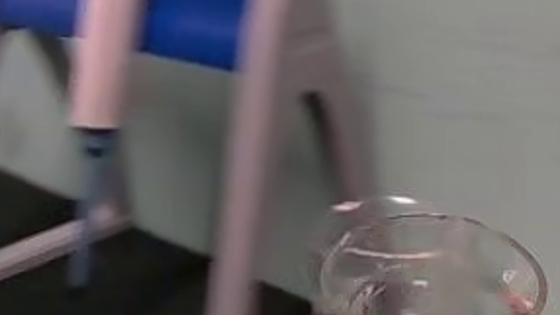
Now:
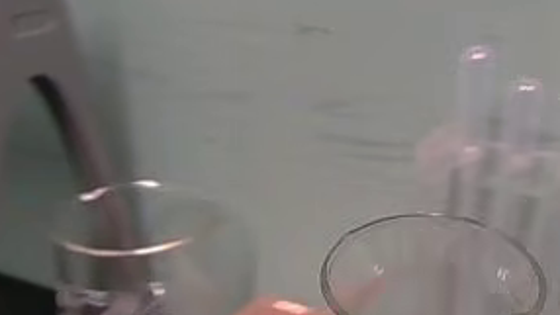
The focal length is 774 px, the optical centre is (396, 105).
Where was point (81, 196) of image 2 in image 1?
[335, 207]
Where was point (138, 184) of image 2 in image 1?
[389, 199]
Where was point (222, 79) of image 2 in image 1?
[479, 100]
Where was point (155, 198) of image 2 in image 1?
[409, 214]
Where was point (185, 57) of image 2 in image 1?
[442, 77]
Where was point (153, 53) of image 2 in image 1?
[410, 72]
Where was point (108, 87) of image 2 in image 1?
[363, 103]
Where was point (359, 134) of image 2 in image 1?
out of view
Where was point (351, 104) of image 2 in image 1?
out of view
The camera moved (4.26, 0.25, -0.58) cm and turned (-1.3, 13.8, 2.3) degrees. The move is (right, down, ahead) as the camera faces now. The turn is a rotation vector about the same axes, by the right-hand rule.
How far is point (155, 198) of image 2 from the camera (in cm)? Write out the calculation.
In image 1: (409, 214)
Lens distortion: small
With the camera's turn undone = (409, 214) rotated by (1.3, -13.8, -2.3) degrees = (224, 202)
Disparity in x = 224 − 155 = 69 px
Pixels from centre = 224 − 396 = -172 px
Depth = (focal length × move right − pixels from centre × move ahead) / disparity = (774 × 4.26 − (-172) × (-0.58)) / 69 = (3297.24 − 99.76) / 69 = 3197.48 / 69 = 46.3 cm
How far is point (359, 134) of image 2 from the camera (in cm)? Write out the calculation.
In image 1: out of view, so can't triangulate
Depth ≈ 43.2 cm
